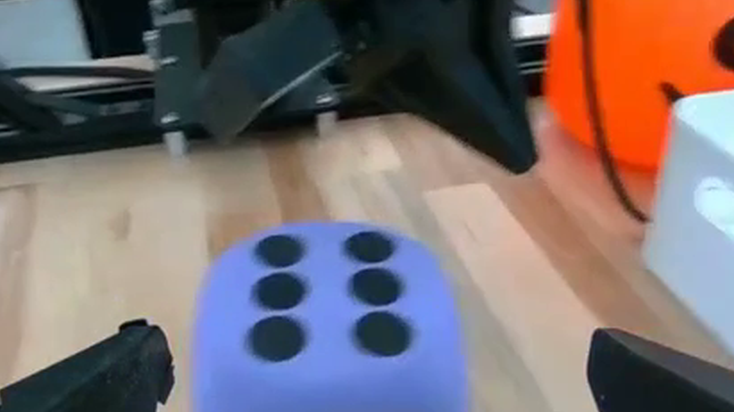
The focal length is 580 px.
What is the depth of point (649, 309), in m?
0.276
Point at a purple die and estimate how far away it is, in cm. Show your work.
Location: (331, 375)
Opposite edges: (193, 381), (465, 381)
Apparent size = 465 - 193 = 272 px
True size ~ 7.5 cm
Distance = focal length * true size / apparent size = 580 * 7.5 / 272 = 16.0 cm
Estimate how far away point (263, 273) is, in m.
0.178
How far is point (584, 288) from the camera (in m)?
0.288
